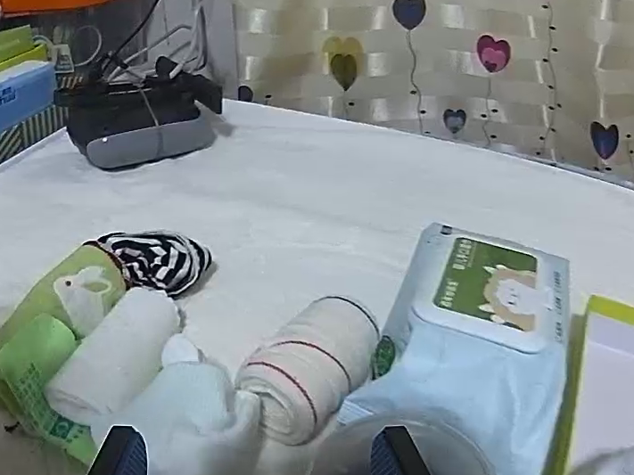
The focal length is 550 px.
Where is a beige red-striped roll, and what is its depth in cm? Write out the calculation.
Pixel: (309, 364)
Edges: (277, 332), (343, 399)
Size in the image = √((343 − 277)² + (399 − 332)²) = 94 px
Physical size ≈ 4.4 cm
Depth = focal length × physical size ÷ size in the image = 550 × 4.4 ÷ 94 = 25.7 cm
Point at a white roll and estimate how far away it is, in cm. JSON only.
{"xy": [114, 359], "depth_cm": 26.7}
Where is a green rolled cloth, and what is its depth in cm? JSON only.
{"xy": [44, 318], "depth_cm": 26.8}
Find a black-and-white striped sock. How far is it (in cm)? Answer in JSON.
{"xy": [160, 257], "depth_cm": 35.2}
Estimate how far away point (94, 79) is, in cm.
49.2
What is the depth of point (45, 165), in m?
0.53
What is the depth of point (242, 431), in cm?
22.3
